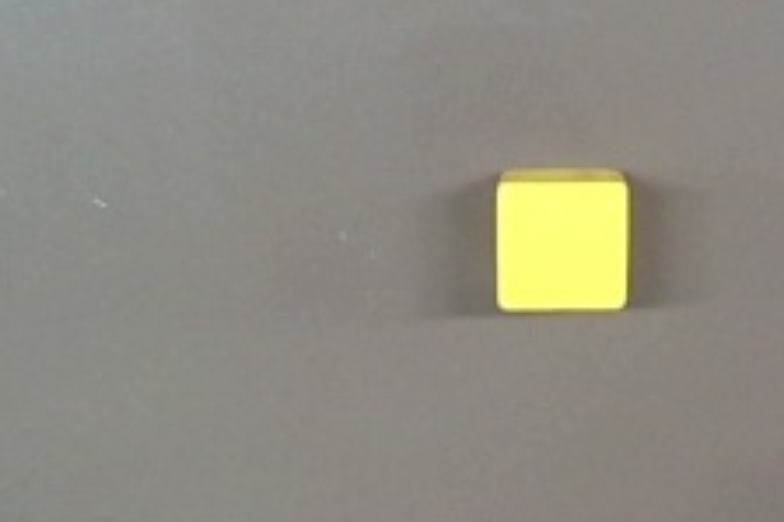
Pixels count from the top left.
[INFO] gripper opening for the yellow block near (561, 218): 49 mm
